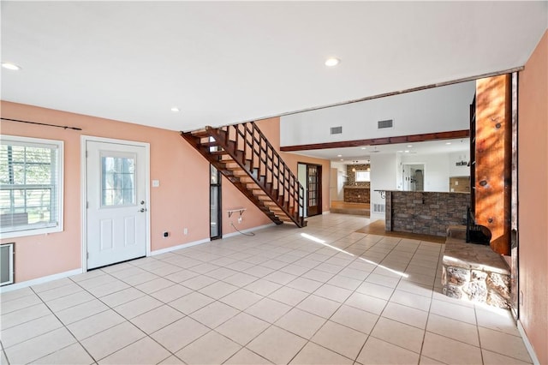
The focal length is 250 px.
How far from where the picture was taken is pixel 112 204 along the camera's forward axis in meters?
4.23

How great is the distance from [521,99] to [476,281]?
1.99 meters

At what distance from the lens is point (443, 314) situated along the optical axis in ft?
8.59

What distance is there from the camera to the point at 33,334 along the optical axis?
7.62 feet

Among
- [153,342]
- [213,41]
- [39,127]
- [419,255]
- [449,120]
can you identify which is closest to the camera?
[213,41]

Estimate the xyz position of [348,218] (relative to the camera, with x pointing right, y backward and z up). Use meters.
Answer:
(2.65, -8.89, -1.30)

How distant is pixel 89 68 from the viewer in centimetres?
229

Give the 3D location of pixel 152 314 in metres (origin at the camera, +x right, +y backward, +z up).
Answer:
(-1.29, -2.64, -1.40)

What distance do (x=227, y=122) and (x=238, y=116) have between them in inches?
17.8

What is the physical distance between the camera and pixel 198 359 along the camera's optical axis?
1979 mm

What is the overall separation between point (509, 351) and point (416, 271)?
180 centimetres

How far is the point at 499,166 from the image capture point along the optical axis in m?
2.40

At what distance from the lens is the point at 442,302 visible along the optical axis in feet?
9.42

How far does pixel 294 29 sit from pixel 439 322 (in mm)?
2973

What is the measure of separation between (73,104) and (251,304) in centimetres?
350

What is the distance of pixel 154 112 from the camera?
149 inches

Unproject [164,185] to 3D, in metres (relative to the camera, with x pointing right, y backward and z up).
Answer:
(-2.14, -4.88, -0.06)

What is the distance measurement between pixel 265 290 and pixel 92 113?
366cm

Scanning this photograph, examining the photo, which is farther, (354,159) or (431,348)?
(354,159)

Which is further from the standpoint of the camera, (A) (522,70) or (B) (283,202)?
(B) (283,202)

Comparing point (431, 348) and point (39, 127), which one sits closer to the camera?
point (431, 348)

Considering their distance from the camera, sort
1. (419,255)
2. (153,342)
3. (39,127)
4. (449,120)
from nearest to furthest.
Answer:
(153,342), (39,127), (419,255), (449,120)

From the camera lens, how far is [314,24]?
1.66 metres
